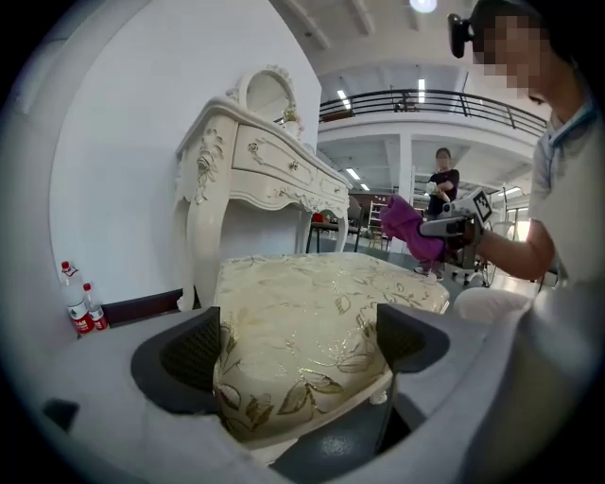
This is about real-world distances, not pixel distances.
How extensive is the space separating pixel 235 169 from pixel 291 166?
0.20m

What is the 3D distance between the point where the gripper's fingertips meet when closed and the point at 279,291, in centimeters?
3.2

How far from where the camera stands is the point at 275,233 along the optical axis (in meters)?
1.06

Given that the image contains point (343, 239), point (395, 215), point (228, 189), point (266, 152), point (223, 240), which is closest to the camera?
point (395, 215)

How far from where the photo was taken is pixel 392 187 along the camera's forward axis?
4333 mm

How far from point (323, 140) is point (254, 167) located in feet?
11.72

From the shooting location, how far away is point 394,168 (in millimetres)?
3670

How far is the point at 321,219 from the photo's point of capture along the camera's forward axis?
1353 mm

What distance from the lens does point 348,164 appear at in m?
4.44

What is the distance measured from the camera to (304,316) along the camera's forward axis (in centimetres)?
9.9

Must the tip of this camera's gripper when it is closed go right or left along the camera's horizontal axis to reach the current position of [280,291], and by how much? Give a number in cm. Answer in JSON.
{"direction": "left", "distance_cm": 2.8}

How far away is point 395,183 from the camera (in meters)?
4.34

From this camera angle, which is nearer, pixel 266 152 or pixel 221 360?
pixel 221 360

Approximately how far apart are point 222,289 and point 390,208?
0.26 metres

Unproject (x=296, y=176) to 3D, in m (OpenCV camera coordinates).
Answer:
(-0.025, -0.229, 0.489)

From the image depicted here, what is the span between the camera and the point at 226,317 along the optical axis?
3.70 inches

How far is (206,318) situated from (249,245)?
0.88 meters

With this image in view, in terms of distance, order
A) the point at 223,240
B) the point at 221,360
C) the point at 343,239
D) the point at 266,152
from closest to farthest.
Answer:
the point at 221,360 < the point at 266,152 < the point at 223,240 < the point at 343,239

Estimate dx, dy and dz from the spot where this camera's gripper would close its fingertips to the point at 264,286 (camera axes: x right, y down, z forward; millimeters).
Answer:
(-44, -9, 17)

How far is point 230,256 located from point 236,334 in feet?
2.65

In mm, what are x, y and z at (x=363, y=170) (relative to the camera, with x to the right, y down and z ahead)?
(2103, -2417, 4490)

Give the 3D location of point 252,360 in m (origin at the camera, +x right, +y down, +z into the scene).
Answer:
(-0.029, 0.069, 0.064)

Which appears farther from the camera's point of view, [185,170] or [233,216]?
[233,216]

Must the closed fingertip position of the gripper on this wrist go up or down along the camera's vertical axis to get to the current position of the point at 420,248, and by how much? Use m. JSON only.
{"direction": "up", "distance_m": 0.038}

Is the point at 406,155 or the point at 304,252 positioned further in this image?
the point at 406,155

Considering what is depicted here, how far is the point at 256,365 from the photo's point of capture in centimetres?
6.2

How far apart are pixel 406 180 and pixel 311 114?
2.07 metres
